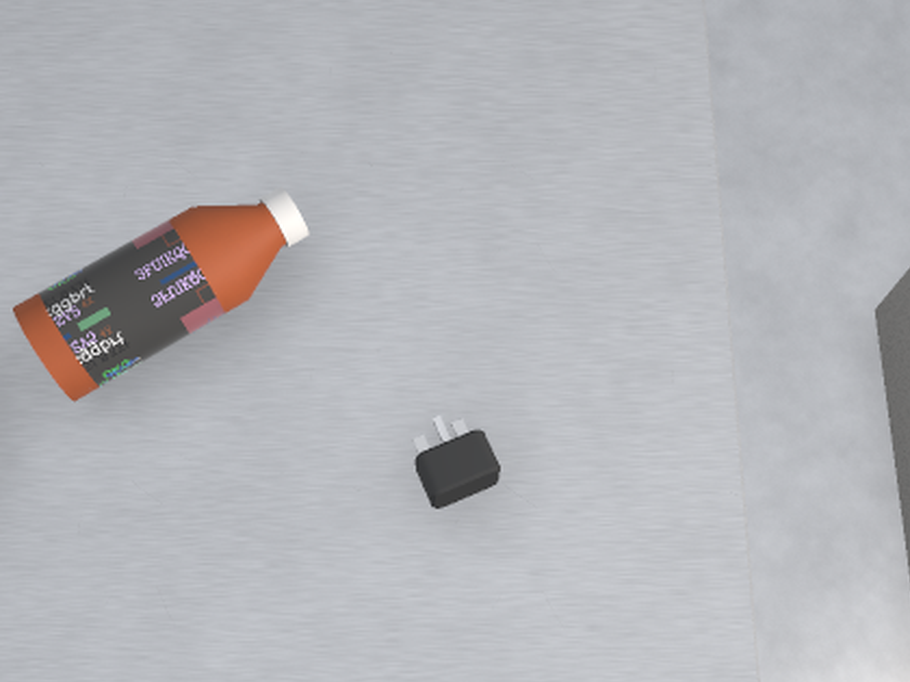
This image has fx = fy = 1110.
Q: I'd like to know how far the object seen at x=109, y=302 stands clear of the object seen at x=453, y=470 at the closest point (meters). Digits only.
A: 0.116
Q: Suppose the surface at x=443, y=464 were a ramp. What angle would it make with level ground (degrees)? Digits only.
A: 0
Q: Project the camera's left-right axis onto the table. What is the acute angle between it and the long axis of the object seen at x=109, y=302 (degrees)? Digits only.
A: 33
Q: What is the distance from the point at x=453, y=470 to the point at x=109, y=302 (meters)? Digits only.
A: 0.192
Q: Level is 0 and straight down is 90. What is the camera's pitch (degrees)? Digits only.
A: 68
